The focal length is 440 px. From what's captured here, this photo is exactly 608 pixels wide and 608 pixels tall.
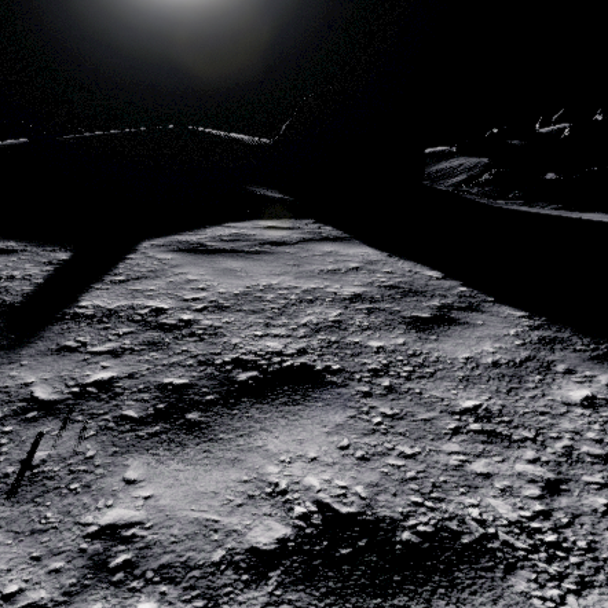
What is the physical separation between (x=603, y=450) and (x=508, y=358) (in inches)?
33.1

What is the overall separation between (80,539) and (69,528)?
6 centimetres

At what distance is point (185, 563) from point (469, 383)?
158cm

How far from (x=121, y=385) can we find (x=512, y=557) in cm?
172

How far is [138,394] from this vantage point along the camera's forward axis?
2043 millimetres

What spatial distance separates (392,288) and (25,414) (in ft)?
9.19

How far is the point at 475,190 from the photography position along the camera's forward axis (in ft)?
167

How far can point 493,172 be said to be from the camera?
178ft

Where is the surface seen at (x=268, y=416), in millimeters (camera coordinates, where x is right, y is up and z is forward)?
(-152, -485, 1909)

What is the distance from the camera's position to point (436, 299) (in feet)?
11.6

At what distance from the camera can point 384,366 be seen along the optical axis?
2.39m

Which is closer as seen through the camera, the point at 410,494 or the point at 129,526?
the point at 129,526

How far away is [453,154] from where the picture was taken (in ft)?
229

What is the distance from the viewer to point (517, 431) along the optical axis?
1849mm

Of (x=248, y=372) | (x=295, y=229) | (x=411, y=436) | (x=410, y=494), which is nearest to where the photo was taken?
(x=410, y=494)

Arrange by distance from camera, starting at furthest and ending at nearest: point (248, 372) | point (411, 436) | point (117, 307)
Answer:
point (117, 307) > point (248, 372) > point (411, 436)

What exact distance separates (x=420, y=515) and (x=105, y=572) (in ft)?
3.06

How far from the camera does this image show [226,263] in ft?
14.6

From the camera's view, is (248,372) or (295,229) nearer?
(248,372)

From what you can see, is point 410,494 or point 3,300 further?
point 3,300

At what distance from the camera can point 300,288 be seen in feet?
12.2

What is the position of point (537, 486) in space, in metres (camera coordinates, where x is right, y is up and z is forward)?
(0.81, -0.63, 1.54)

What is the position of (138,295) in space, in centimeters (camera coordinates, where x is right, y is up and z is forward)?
(-129, 7, 341)
